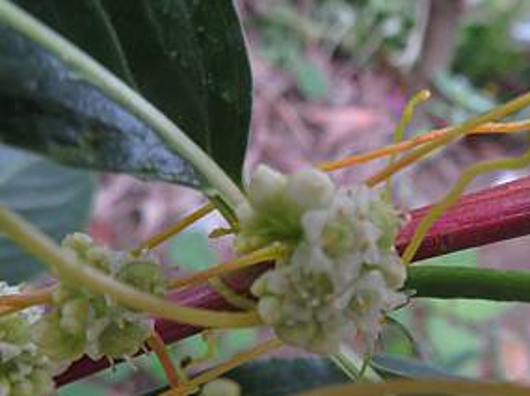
Input: i need the depth for the cluster of buds @ (38, 333)
Output: ~13.0 cm.
Input: How far from the camera would you say the thin yellow thread @ (437, 134) is?
Output: ~13.3 cm.
Input: How far away does the yellow dodder stem @ (90, 274) sit from the point where this was shot?
Output: ~10.9 cm.
Input: Could you estimate how far the white flower cluster @ (322, 257) is from the camera?
Output: ~11.9 cm.
Input: Need depth of the red plant stem @ (439, 240) from the camera.
Output: ~13.4 cm.
Input: Distance of pixel (157, 34) from the lens?
Output: ~13.7 cm.
Input: Let me know whether pixel (212, 71) is farther from the camera than 30 cm. Reply YES or NO.
Output: NO.
